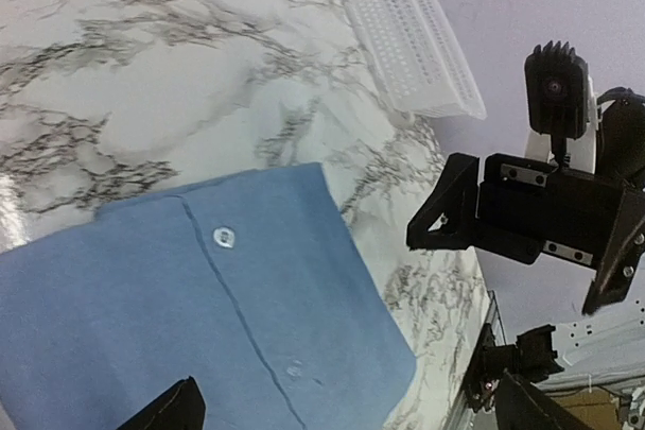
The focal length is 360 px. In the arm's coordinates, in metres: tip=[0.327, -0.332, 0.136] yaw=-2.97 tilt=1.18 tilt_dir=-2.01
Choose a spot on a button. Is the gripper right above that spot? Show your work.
Button: pixel (225, 237)
Spot straight below the gripper: (158, 378)
Offset right in the picture ≈ 0.015 m
Offset up in the picture ≈ 0.079 m
Picture right, in the arm's axes = (cos(yaw), sin(yaw)) = (cos(-2.97), sin(-2.97)) = (-0.985, -0.171)
Picture up, in the arm's axes = (-sin(yaw), cos(yaw)) = (0.171, -0.985)
Move = offset right * picture right + offset up * picture up = 0.015 * (-0.985, -0.171) + 0.079 * (0.171, -0.985) = (-0.001, -0.080) m
Goal = tip + move = (0.327, -0.332) + (-0.001, -0.080) = (0.326, -0.412) m
Length of the move = sqrt((-0.001)^2 + (-0.080)^2) = 0.080 m
Lined up (within 0.02 m)? 0.080 >= 0.02, so no
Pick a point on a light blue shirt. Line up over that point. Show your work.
Light blue shirt: pixel (231, 281)
Spot straight below the gripper: (158, 378)
Offset right in the picture ≈ 0.021 m
Offset up in the picture ≈ 0.054 m
Picture right, in the arm's axes = (cos(yaw), sin(yaw)) = (cos(-2.97), sin(-2.97)) = (-0.985, -0.171)
Picture up, in the arm's axes = (-sin(yaw), cos(yaw)) = (0.171, -0.985)
Move = offset right * picture right + offset up * picture up = 0.021 * (-0.985, -0.171) + 0.054 * (0.171, -0.985) = (-0.011, -0.057) m
Goal = tip + move = (0.327, -0.332) + (-0.011, -0.057) = (0.316, -0.389) m
Length of the move = sqrt((-0.011)^2 + (-0.057)^2) = 0.058 m
Lined up before moving (within 0.02 m)? 0.058 >= 0.02, so no
